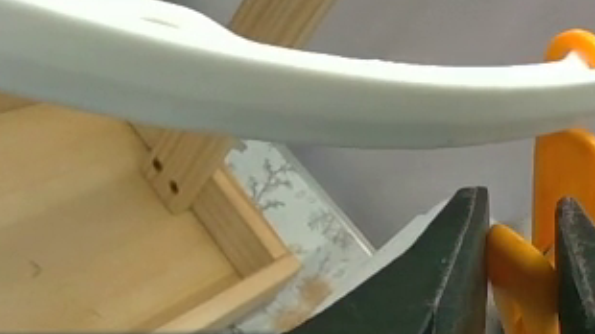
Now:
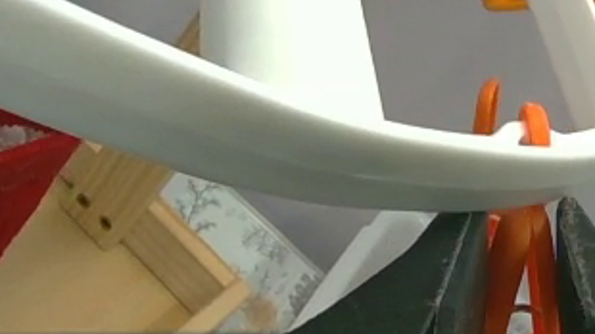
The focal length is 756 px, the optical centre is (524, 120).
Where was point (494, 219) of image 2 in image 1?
moved
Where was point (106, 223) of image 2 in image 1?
[174, 187]
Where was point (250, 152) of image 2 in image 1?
moved
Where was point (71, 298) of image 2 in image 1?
[135, 253]
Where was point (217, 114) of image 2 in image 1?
moved
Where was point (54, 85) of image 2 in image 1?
moved
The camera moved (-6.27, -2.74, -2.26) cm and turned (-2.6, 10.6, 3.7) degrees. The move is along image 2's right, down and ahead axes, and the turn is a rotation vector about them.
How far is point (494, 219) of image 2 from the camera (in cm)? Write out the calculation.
Same point in image 1: it moved, so can't triangulate
Estimated depth ≈ 13.0 cm
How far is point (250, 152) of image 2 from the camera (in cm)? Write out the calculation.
Same point in image 1: it moved, so can't triangulate
Estimated depth ≈ 9.1 cm
